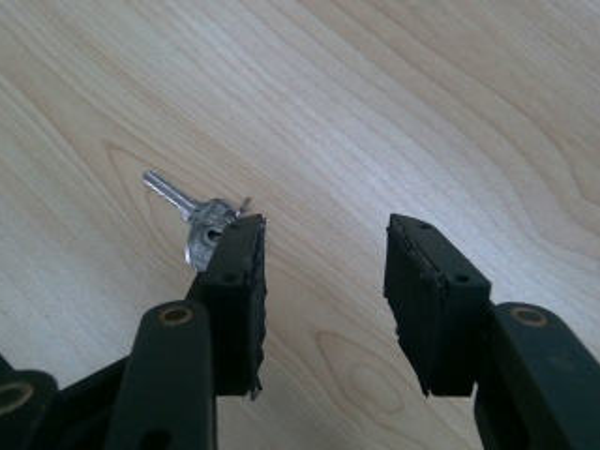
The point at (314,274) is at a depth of 17.6 cm.
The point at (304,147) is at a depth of 18.3 cm.
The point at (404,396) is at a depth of 16.8 cm.
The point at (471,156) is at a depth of 17.8 cm.
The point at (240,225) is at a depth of 10.1 cm.
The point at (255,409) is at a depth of 17.1 cm.
